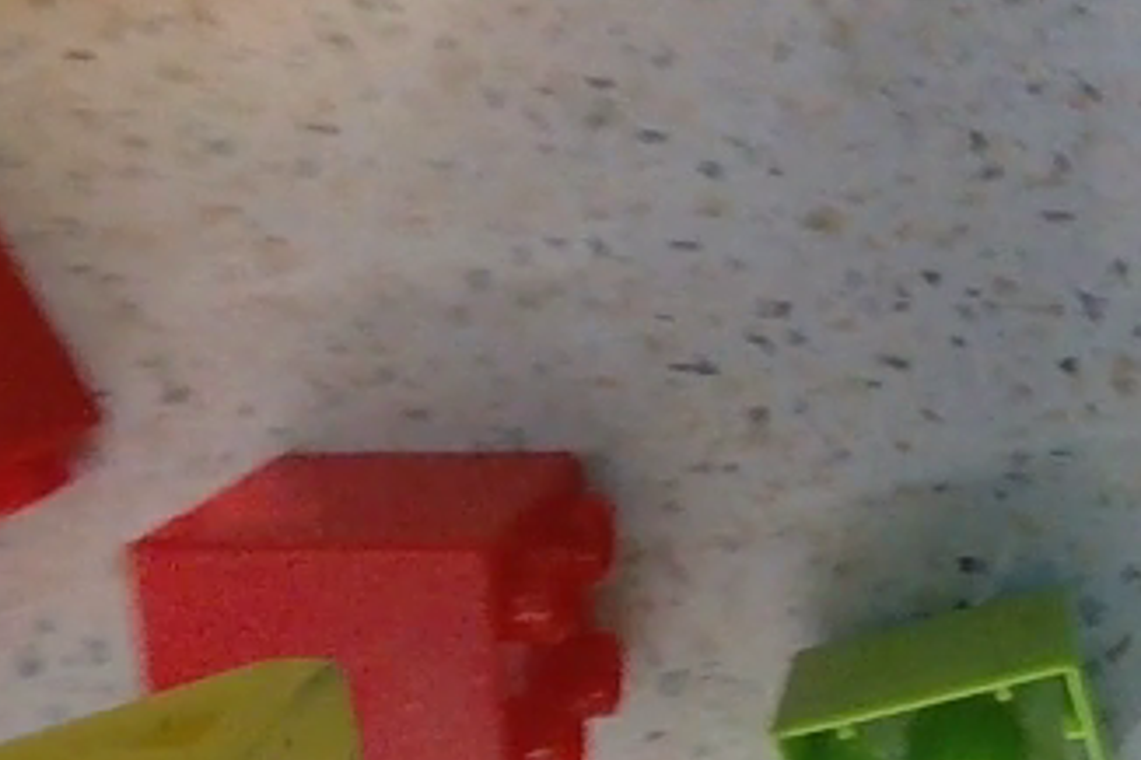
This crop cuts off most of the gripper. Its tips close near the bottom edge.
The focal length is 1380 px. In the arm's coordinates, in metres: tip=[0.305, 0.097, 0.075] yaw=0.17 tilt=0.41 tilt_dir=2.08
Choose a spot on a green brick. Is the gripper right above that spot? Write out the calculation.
Green brick: at (946, 758)
Going straight down, the gripper lands at: (860, 485)
Offset right in the picture ~ 0.010 m
Offset up in the picture ~ -0.024 m
Picture right, in the arm's axes = (cos(yaw), sin(yaw)) = (cos(0.17), sin(0.17)) = (0.986, 0.169)
Picture up, in the arm's axes = (-sin(yaw), cos(yaw)) = (-0.169, 0.986)
Move = offset right * picture right + offset up * picture up = 0.010 * (0.986, 0.169) + (-0.024) * (-0.169, 0.986) = (0.014, -0.022) m
New position = tip + move = (0.305, 0.097) + (0.014, -0.022) = (0.319, 0.075) m
Distance to move = sqrt(0.014**2 + (-0.022)**2) = 0.026 m
Lined up (within 0.02 m)? 0.026 >= 0.02, so no
